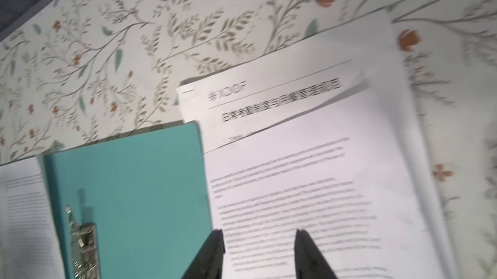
[request] How far must I push the gripper forward so the fingertips line up with the shiny metal clip?
[reply] 13.8 cm.
[request] How much further along its pointing direction must the tool tip go to reach the level of the sheet near 317,174?
[reply] 8.2 cm.
[request] The shiny metal clip sideways from the fingers: how far?
[reply] Left by 25.1 cm.
